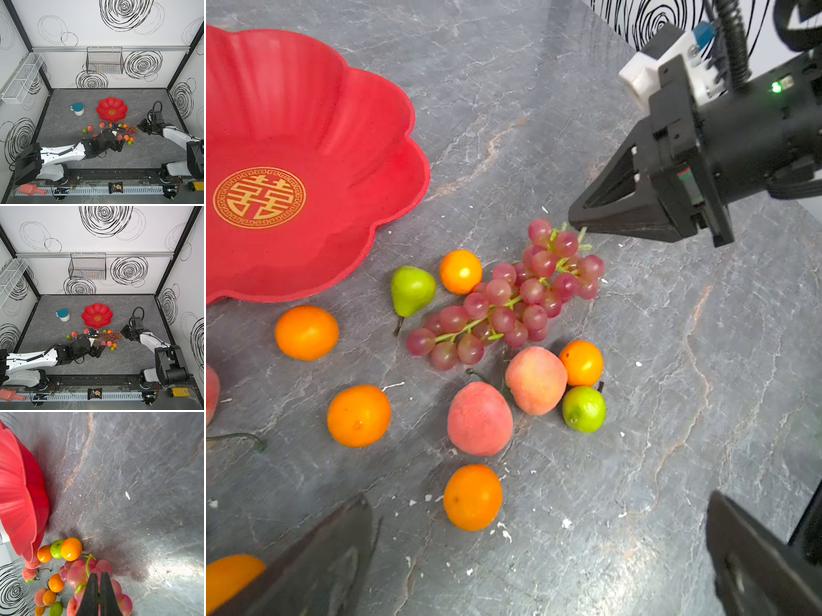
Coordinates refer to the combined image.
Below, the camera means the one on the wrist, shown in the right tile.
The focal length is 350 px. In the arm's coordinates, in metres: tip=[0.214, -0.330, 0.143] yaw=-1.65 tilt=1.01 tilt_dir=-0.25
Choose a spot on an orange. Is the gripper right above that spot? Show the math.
Orange: at (472, 496)
Going straight down, the gripper lands at: (485, 519)
Gap right in the picture ≈ -0.008 m
Gap up in the picture ≈ 0.009 m
Picture right, in the arm's axes = (cos(yaw), sin(yaw)) = (cos(-1.65), sin(-1.65)) = (-0.079, -0.997)
Picture up, in the arm's axes = (-sin(yaw), cos(yaw)) = (0.997, -0.079)
Move = gap right * picture right + gap up * picture up = -0.008 * (-0.079, -0.997) + 0.009 * (0.997, -0.079) = (0.010, 0.007) m
New position = tip + move = (0.214, -0.330) + (0.010, 0.007) = (0.224, -0.323) m
Length of the move = sqrt(0.010^2 + 0.007^2) = 0.012 m
Lined up (within 0.02 m)? 0.012 < 0.02, so yes
